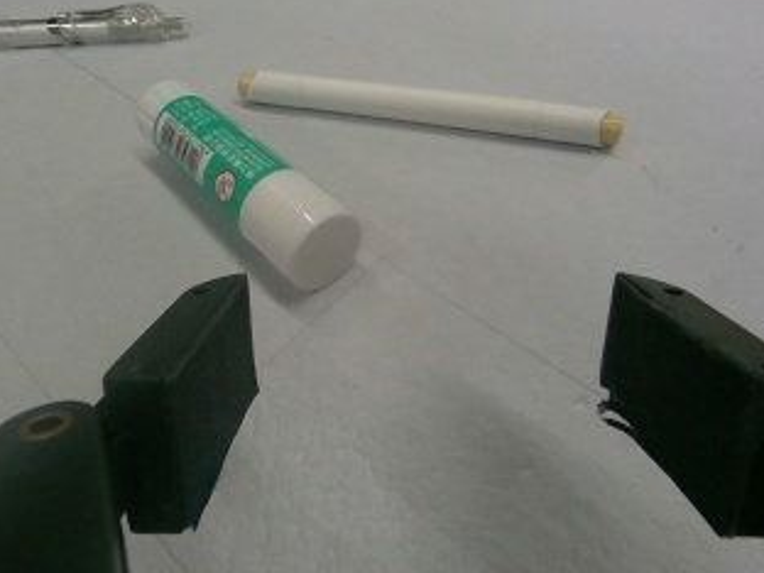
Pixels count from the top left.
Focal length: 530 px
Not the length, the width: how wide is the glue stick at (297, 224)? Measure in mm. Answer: Best guess: 22 mm.
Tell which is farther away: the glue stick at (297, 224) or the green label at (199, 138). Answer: That would be the green label.
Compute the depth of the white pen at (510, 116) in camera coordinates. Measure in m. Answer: Roughly 0.190 m from the viewpoint.
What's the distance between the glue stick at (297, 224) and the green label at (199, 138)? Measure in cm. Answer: About 5.2 cm.
